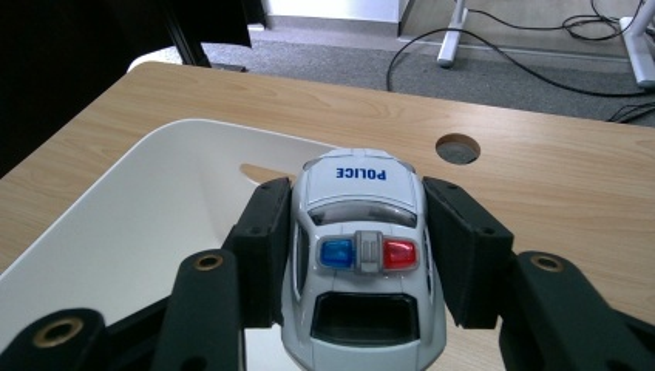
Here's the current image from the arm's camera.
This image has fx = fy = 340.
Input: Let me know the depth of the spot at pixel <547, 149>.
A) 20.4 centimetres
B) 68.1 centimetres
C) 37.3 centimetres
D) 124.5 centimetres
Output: C
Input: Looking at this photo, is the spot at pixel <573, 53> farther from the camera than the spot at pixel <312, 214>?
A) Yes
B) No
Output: A
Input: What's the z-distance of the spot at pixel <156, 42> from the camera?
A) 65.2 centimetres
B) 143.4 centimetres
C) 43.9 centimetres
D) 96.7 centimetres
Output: B
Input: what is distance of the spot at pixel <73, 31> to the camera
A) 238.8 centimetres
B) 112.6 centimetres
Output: B
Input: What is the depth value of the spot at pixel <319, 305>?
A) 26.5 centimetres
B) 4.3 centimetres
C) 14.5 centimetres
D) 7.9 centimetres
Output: D
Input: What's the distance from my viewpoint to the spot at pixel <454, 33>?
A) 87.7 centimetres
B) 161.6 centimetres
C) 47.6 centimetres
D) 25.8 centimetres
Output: B
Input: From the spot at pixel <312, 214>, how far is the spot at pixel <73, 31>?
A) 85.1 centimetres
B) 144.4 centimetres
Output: B
